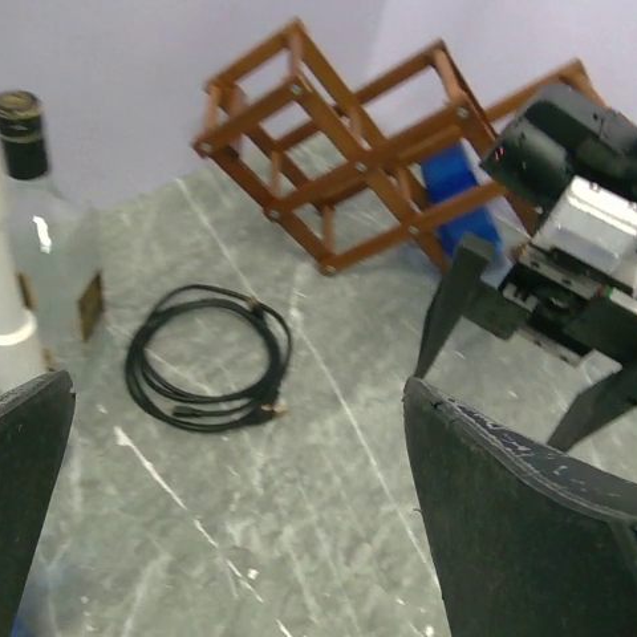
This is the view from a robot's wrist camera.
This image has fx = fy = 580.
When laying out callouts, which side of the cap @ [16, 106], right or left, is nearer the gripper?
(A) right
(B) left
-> A
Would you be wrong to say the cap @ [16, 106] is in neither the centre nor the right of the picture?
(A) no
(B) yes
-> A
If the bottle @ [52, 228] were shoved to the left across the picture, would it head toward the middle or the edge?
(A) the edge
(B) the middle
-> A
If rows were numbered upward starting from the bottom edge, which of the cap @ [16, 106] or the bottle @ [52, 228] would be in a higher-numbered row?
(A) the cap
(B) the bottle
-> A
